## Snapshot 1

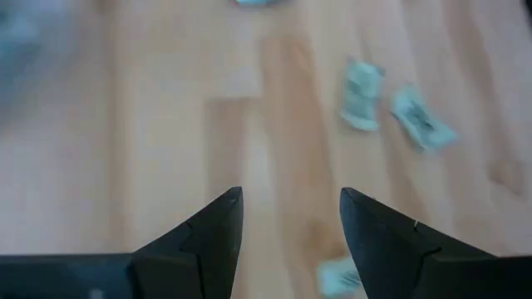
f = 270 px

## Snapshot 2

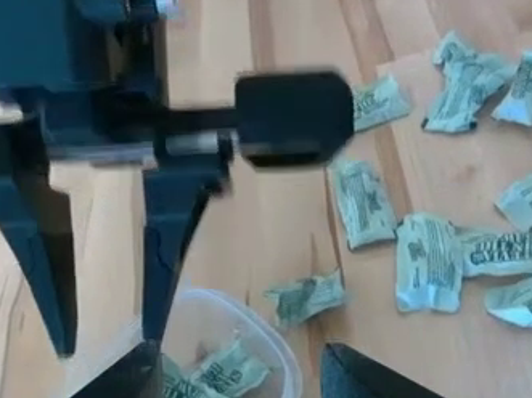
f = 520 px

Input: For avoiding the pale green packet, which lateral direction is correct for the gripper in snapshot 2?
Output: left
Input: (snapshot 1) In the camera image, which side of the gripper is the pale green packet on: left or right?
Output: right
